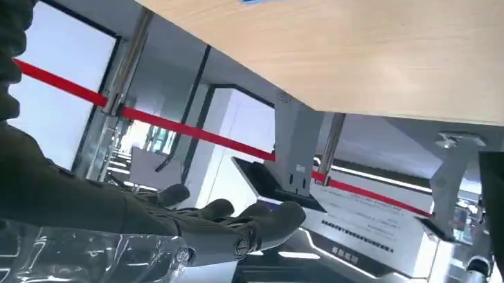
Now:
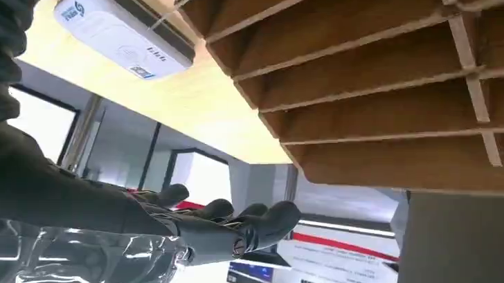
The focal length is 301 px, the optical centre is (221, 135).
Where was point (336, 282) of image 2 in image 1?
[356, 226]
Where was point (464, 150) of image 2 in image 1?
out of view
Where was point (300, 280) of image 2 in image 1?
[321, 221]
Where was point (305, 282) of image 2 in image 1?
[326, 223]
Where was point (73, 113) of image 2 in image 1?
[114, 40]
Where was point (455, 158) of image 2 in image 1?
out of view
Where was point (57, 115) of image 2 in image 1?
[100, 41]
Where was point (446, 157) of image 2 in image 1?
out of view
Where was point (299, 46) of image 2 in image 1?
out of view
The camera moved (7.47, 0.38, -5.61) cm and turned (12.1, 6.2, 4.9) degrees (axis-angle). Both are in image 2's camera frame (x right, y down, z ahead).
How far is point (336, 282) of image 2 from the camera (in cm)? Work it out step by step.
Match in image 1: (356, 226)
Lens distortion: small
Corrected for the turn = (356, 226) rotated by (-12.1, -6.2, -4.9) degrees = (338, 284)
Shift in x = 338 - 336 = 2 px, too small to triangulate
Depth by eye ≈ 679.2 cm
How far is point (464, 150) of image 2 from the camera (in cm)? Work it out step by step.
Match in image 1: out of view, so can't triangulate
Depth by eye ≈ 13.8 cm
